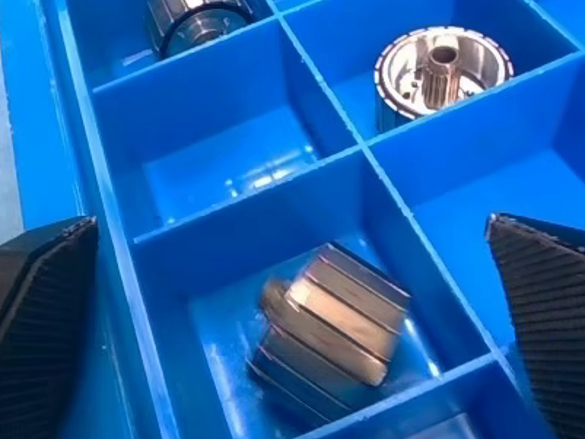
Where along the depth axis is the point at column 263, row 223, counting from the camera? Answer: 5.3 inches
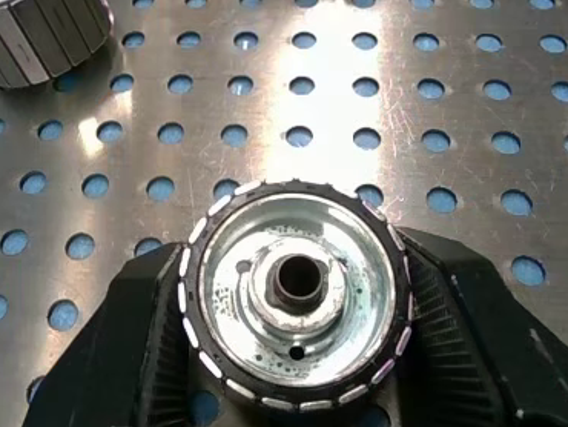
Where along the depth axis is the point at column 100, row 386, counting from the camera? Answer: 2.8 inches
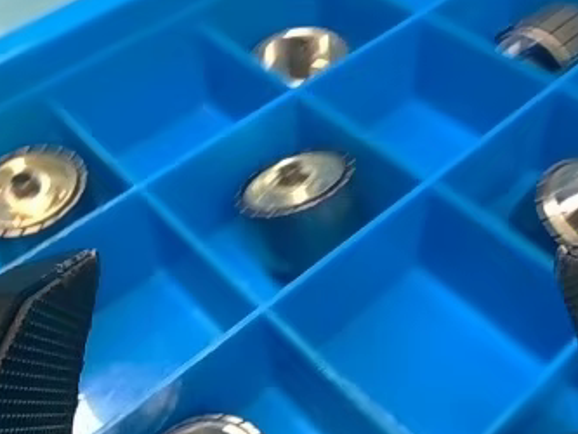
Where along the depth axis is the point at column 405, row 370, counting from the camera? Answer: 7.3 inches
